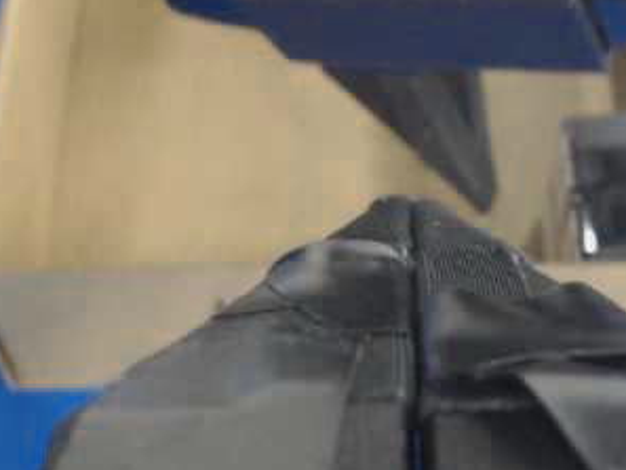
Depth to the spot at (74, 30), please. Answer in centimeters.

47.5 centimeters

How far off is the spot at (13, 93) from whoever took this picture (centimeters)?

39.4 centimeters

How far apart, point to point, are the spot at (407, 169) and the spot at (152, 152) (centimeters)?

8.5 centimeters

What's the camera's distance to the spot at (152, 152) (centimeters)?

45.0 centimeters

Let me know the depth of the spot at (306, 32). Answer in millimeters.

272 millimeters

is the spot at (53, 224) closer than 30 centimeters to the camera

no

